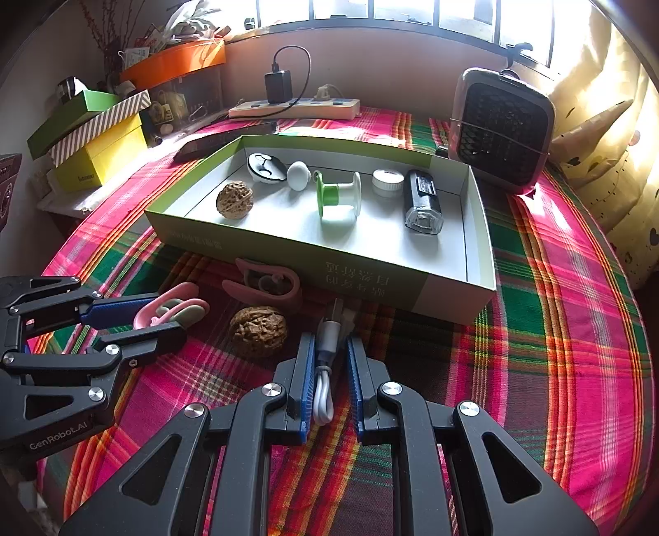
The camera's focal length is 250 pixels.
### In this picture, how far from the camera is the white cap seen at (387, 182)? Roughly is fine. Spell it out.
nineteen centimetres

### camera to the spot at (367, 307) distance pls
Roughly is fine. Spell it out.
fourteen centimetres

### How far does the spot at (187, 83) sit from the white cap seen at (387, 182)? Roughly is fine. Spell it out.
fifty-six centimetres

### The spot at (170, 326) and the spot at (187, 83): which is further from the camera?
the spot at (187, 83)

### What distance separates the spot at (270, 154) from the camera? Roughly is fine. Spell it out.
twenty-five centimetres

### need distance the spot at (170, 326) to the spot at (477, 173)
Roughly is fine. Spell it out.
thirty-one centimetres

